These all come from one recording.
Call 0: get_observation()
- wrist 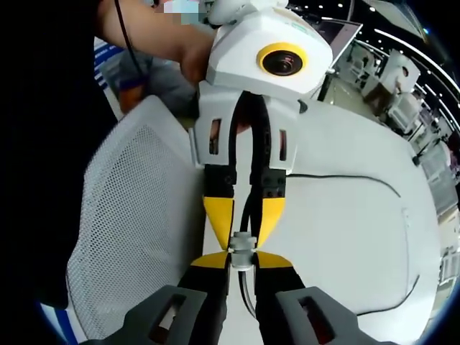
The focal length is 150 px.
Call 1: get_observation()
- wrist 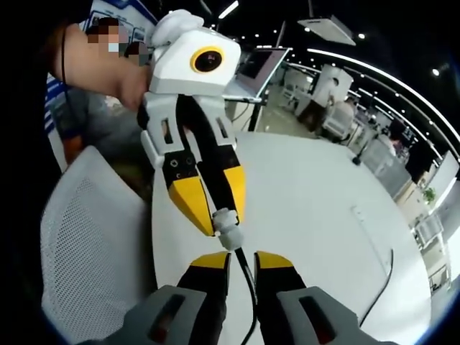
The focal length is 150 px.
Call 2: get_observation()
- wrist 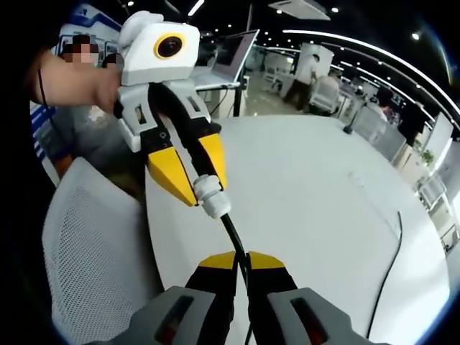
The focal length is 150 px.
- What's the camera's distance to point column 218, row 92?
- The camera is 1.784 metres from point column 218, row 92.
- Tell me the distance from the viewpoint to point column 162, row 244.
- Approximately 0.223 metres.
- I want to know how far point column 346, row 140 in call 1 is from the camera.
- 2.634 metres, roughly.
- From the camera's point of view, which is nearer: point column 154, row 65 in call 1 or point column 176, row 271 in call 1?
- Point column 154, row 65 in call 1 is in front.
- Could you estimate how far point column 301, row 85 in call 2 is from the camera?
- It's about 2.651 metres away.
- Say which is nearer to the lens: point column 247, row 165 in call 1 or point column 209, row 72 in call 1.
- The nearer one is point column 209, row 72 in call 1.
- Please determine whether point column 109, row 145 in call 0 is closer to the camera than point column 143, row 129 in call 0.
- yes
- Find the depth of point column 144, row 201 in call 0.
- 0.191 metres, roughly.
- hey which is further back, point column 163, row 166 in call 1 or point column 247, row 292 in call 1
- Point column 247, row 292 in call 1 sits farther back.
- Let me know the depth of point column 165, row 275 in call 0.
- 0.182 metres or so.
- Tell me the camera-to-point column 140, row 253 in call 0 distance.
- Its depth is about 0.161 metres.
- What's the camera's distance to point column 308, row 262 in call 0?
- Maybe 0.209 metres.
